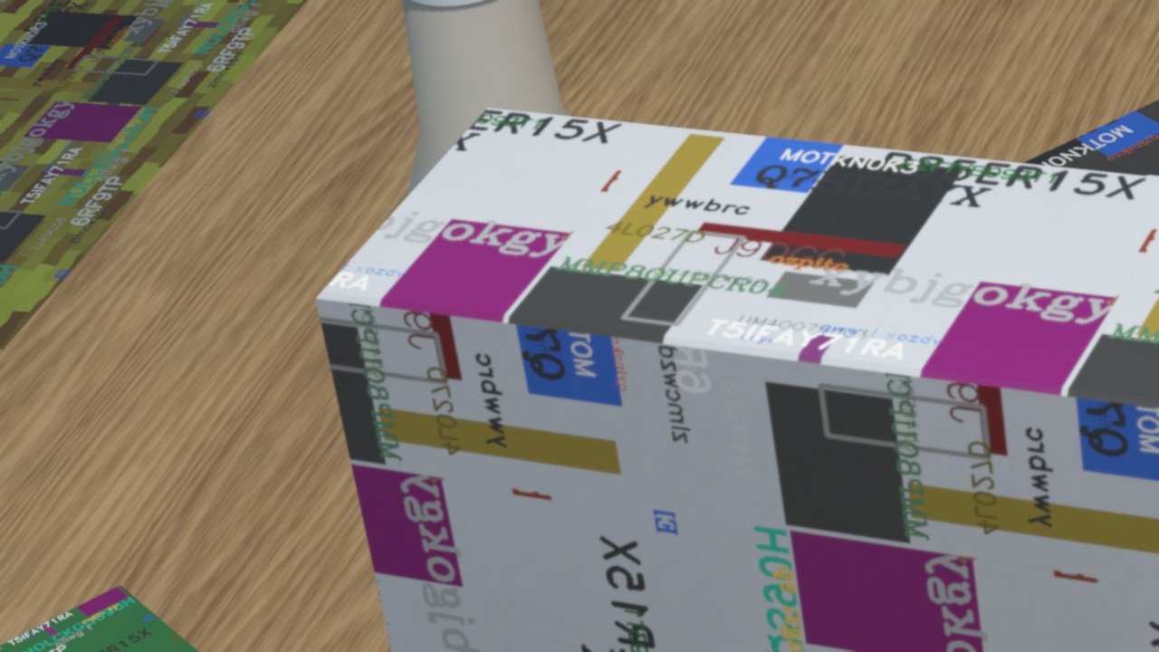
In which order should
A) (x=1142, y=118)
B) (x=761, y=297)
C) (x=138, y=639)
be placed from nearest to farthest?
(x=761, y=297) < (x=138, y=639) < (x=1142, y=118)

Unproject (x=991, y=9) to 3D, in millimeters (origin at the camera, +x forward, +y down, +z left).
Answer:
(1253, -101, -132)

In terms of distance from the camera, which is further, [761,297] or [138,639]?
[138,639]

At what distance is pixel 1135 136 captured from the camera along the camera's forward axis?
41.84 inches

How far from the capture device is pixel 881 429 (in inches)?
21.47

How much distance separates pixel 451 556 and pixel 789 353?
0.076 metres

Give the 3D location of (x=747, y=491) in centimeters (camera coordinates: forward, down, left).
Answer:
(56.3, 2.4, -2.4)

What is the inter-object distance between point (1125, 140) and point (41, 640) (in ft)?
1.047

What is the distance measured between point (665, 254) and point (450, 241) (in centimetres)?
3.4

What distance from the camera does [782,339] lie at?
549 mm

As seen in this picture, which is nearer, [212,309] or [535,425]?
[535,425]

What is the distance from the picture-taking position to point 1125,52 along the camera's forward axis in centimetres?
121.6

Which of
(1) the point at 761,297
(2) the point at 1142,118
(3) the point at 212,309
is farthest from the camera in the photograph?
(3) the point at 212,309

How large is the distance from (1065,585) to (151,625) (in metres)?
0.499

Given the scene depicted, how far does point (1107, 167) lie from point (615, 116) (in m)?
0.223

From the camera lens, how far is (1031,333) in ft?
1.775

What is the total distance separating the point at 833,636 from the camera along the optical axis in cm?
57.1

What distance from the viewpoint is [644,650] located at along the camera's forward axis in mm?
589

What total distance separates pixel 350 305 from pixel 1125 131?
0.524m

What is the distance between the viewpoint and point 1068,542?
1.778ft

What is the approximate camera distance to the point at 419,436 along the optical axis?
0.585 metres

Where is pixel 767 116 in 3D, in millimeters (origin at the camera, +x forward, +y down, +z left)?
(1216, -65, -58)
